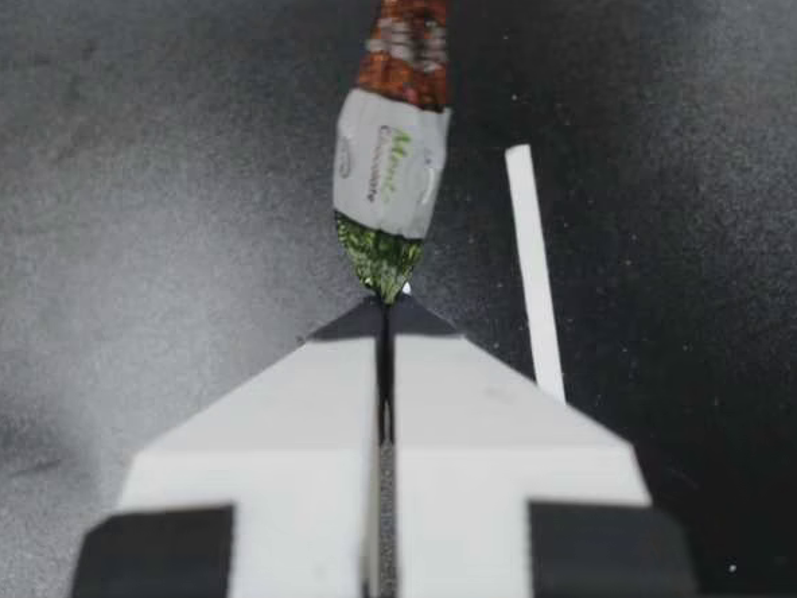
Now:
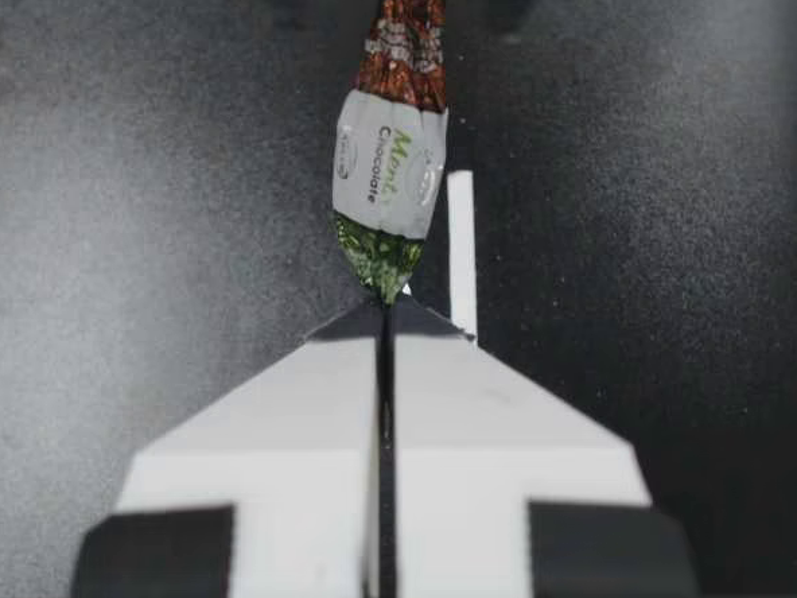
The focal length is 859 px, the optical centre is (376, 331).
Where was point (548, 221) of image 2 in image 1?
[612, 182]
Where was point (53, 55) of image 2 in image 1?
[124, 98]
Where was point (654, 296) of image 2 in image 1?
[732, 242]
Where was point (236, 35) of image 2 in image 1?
[288, 52]
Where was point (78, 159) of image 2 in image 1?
[155, 189]
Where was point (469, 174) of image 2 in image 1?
[526, 147]
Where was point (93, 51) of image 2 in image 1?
[160, 89]
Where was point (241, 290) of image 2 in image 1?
[317, 290]
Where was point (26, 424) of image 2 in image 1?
[130, 441]
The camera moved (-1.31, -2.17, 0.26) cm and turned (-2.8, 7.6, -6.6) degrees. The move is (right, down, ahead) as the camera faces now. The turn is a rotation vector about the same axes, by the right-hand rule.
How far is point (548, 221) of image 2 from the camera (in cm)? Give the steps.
Match in image 1: (612, 182)
Lens distortion: small
Corrected for the turn = (612, 182) rotated by (2.8, -7.6, 6.6) degrees = (512, 164)
Parallax in y = 164 − 221 = -57 px
Pixels from centre = 164 − 331 = -167 px
Depth = (focal length × move down − pixels from centre × move ahead) / parallax = (859 × (-2.17) − (-167) × 0.26) / (-57) = (-1864.03 − (-43.42)) / (-57) = -1820.61 / (-57) = 31.9 cm
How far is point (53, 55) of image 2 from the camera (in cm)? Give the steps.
Match in image 1: (124, 98)
Lens distortion: small
Corrected for the turn = (124, 98) rotated by (2.8, -7.6, 6.6) degrees = (23, 4)
Parallax in y = 4 − 55 = -51 px
Pixels from centre = 4 − 331 = -327 px
Depth = (focal length × move down − pixels from centre × move ahead) / parallax = (859 × (-2.17) − (-327) × 0.26) / (-51) = (-1864.03 − (-85.02)) / (-51) = -1779.01 / (-51) = 34.9 cm
